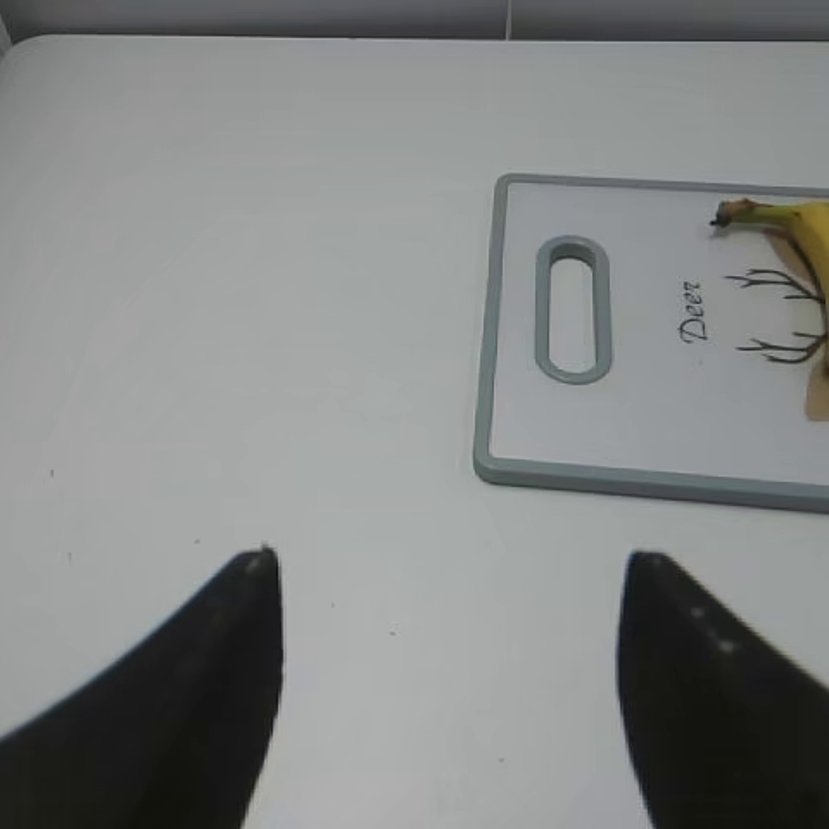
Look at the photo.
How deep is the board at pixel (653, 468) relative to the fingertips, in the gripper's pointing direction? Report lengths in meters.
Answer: The board at pixel (653, 468): 0.260 meters.
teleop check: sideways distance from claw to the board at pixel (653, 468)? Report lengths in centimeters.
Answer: I'd say 9.9 centimeters right.
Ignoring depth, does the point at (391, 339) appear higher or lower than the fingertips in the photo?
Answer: The point at (391, 339) is higher in the photo.
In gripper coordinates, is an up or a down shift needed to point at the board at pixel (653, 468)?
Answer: Move down.
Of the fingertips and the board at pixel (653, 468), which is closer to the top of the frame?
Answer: The board at pixel (653, 468) is closer to the top edge than the fingertips.
